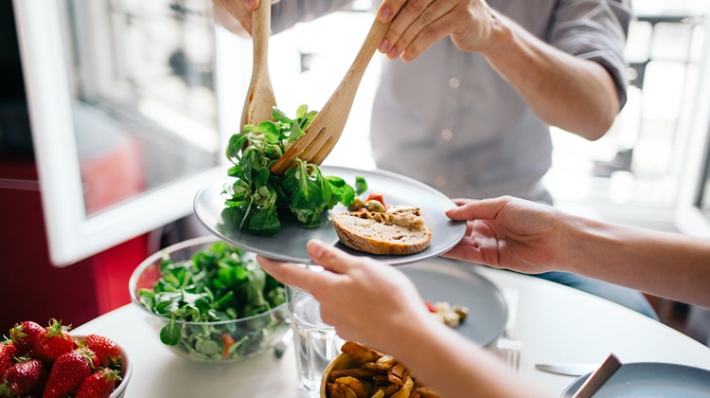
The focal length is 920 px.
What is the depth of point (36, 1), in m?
1.413
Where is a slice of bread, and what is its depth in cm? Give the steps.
Location: (383, 231)
Opposite edges: (335, 228), (431, 234)
Apparent size = √((431 - 335)² + (234 - 228)²) = 96 px
True size ≈ 10.1 cm
Depth = focal length · true size / apparent size = 920 · 10.1 / 96 = 96.8 cm
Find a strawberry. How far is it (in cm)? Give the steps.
Location: (53, 342)
Opposite edges: (39, 358), (67, 326)
Apparent size = √((67 - 39)² + (358 - 326)²) = 43 px
True size ≈ 4.3 cm
Depth = focal length · true size / apparent size = 920 · 4.3 / 43 = 92.0 cm
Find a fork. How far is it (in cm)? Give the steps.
Location: (333, 109)
Opposite edges: (280, 173), (388, 22)
Apparent size = √((388 - 280)² + (173 - 22)²) = 186 px
True size ≈ 20.2 cm
Depth = focal length · true size / apparent size = 920 · 20.2 / 186 = 99.9 cm
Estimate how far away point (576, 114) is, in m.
1.357
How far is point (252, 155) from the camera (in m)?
0.956
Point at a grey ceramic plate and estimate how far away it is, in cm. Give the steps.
Location: (327, 230)
Opposite edges: (202, 223), (465, 223)
Apparent size = 465 - 202 = 263 px
True size ≈ 28.6 cm
Depth = focal length · true size / apparent size = 920 · 28.6 / 263 = 100.0 cm
